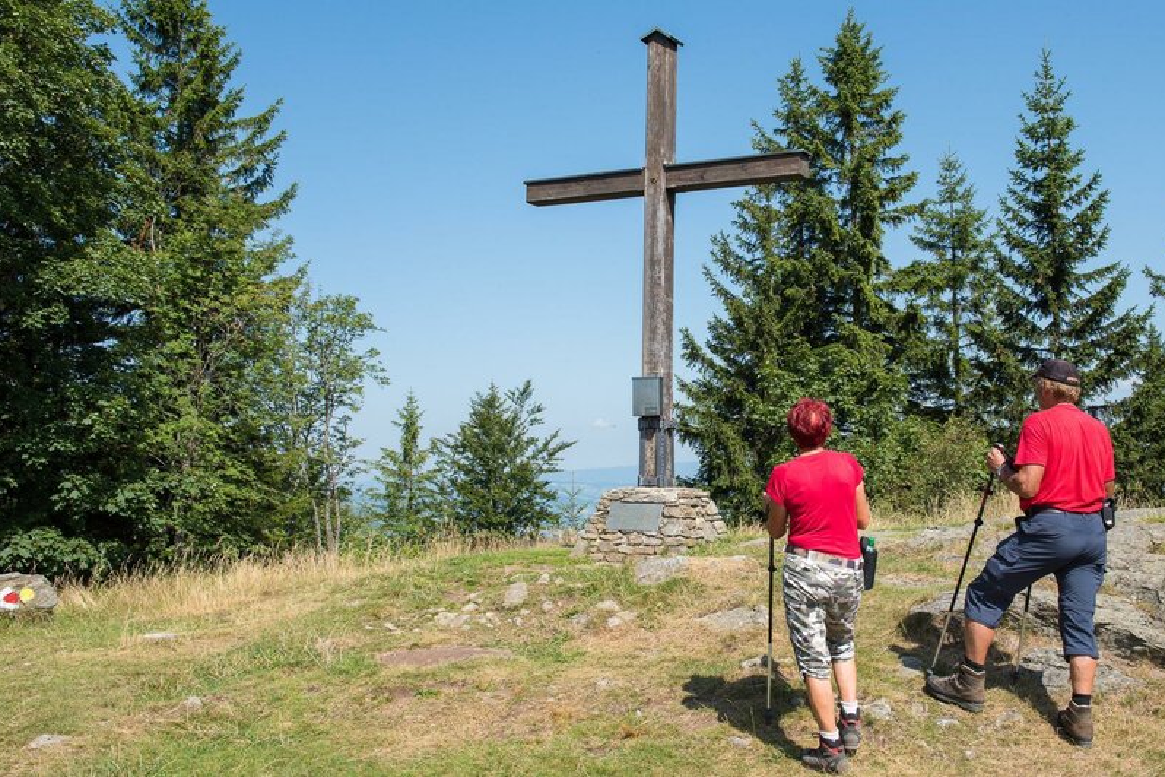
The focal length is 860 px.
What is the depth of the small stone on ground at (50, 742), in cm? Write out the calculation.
Opposite edges: (26, 746), (69, 738)
True size ≈ 28.1 cm
Size in the image = √((69 − 26)² + (746 − 738)²) = 44 px
Distance = focal length × true size / size in the image = 860 × 28.1 / 44 = 549.2 cm
